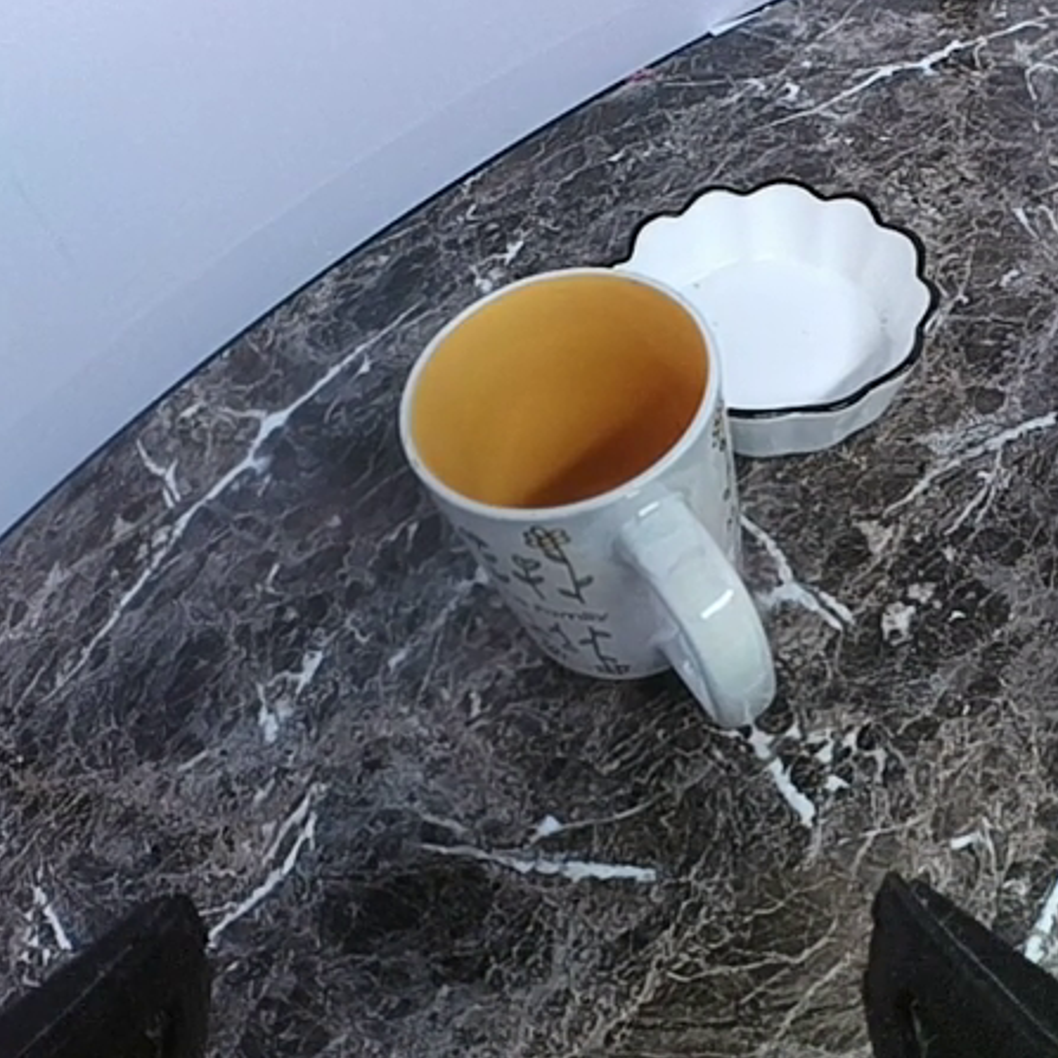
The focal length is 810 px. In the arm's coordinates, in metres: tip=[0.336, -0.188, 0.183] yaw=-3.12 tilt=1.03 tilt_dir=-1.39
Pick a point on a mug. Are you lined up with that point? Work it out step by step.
Mug: at (564, 429)
Where the gripper would land if lowered straight down: (676, 974)
Gap right in the image: about -0.014 m
Gap up in the image: about 0.167 m
Image right, in the arm's axes = (cos(yaw), sin(yaw)) = (cos(-3.12), sin(-3.12)) = (-1.000, -0.022)
Image up, in the arm's axes = (-sin(yaw), cos(yaw)) = (0.022, -1.000)
Move = gap right * image right + gap up * image up = -0.014 * (-1.000, -0.022) + 0.167 * (0.022, -1.000) = (0.018, -0.167) m
New position = tip + move = (0.336, -0.188) + (0.018, -0.167) = (0.354, -0.355) m
Length of the move = sqrt(0.018^2 + (-0.167)^2) = 0.168 m
Lined up (within 0.02 m)? 0.168 >= 0.02, so no
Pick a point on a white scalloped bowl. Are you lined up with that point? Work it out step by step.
White scalloped bowl: at (810, 289)
Where the gripper would land if lowered straight down: (676, 974)
Gap right in the image: about 0.093 m
Gap up in the image: about 0.272 m
Image right, in the arm's axes = (cos(yaw), sin(yaw)) = (cos(-3.12), sin(-3.12)) = (-1.000, -0.022)
Image up, in the arm's axes = (-sin(yaw), cos(yaw)) = (0.022, -1.000)
Move = gap right * image right + gap up * image up = 0.093 * (-1.000, -0.022) + 0.272 * (0.022, -1.000) = (-0.087, -0.274) m
New position = tip + move = (0.336, -0.188) + (-0.087, -0.274) = (0.249, -0.462) m
Length of the move = sqrt((-0.087)^2 + (-0.274)^2) = 0.287 m
Lined up (within 0.02 m)? 0.287 >= 0.02, so no
